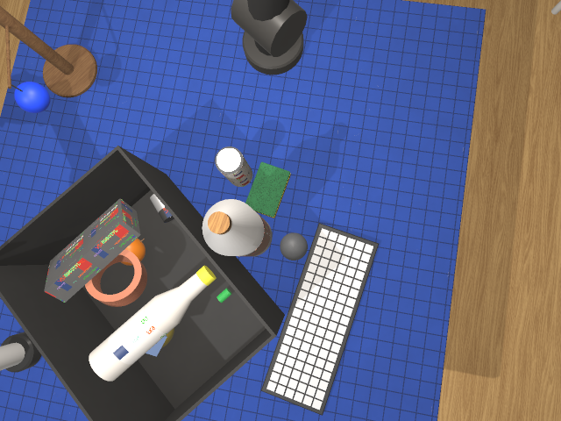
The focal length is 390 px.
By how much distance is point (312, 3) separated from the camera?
88.1cm

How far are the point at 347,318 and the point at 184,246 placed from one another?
0.37 meters

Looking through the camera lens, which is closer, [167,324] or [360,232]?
[167,324]

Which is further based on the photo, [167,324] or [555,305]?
[555,305]

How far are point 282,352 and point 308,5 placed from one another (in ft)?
2.50

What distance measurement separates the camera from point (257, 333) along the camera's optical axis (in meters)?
0.80

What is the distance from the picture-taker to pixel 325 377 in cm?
76.2

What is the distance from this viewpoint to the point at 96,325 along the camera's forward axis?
30.46 inches

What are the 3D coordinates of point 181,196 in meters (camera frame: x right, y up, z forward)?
(-0.205, 0.028, 0.802)

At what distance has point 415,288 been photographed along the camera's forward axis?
0.79 m

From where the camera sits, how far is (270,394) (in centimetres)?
76.9

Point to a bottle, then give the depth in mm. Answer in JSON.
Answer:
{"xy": [236, 230], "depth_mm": 547}

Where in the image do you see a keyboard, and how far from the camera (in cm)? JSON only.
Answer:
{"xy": [320, 318], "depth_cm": 78.0}

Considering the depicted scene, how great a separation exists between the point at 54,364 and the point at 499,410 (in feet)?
4.95

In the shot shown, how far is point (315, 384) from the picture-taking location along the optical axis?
762 millimetres

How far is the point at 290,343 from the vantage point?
2.543 feet

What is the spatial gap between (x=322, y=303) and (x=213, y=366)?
259 mm

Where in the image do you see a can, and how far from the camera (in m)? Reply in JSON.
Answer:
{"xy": [233, 166], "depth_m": 0.708}

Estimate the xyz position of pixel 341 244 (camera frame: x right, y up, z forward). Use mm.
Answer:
(126, -70, 795)

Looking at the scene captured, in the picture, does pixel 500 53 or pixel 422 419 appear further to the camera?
pixel 500 53
